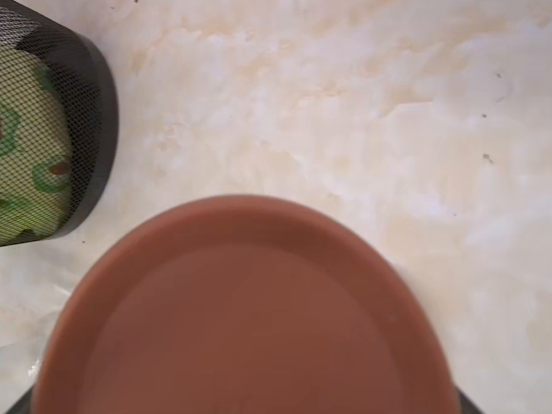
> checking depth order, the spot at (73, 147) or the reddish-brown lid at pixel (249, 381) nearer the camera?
I'd say the reddish-brown lid at pixel (249, 381).
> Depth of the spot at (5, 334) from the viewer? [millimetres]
Somewhere near 403 millimetres.
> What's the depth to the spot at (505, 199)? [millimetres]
I'd say 209 millimetres.
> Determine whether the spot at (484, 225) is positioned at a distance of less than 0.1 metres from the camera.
no
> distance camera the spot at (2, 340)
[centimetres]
Maybe 40.6 centimetres.
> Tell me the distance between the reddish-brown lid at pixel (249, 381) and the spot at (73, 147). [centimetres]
That's roughly 32.4 centimetres.
